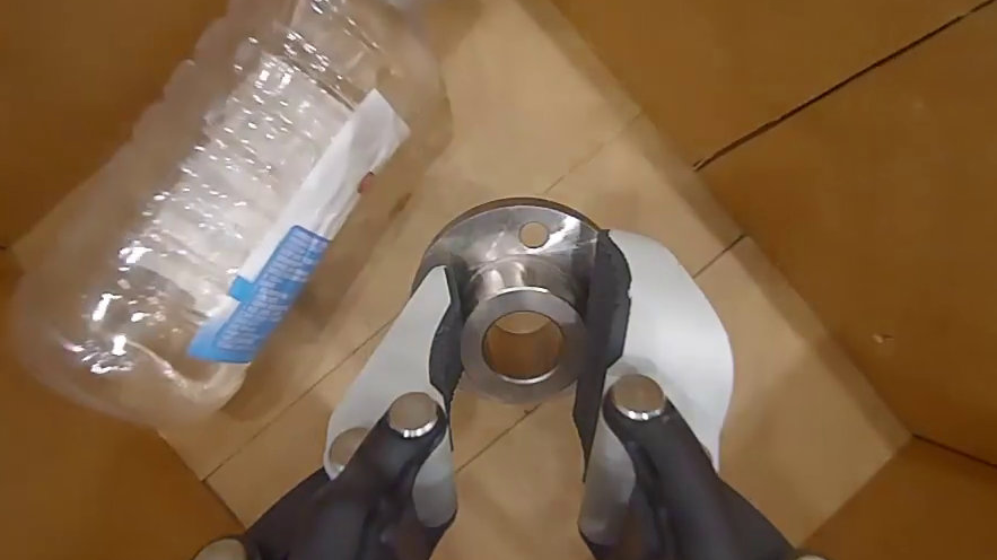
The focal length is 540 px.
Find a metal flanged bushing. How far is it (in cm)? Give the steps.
Pixel: (518, 257)
Opposite edges: (491, 397), (514, 198)
Size in pixels = √((514 - 491)² + (397 - 198)²) = 200 px
Physical size ≈ 5.0 cm
Depth = focal length × physical size / size in pixels = 540 × 5.0 / 200 = 13.5 cm
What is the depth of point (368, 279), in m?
0.209
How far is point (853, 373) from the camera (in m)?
0.214
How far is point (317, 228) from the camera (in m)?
0.164
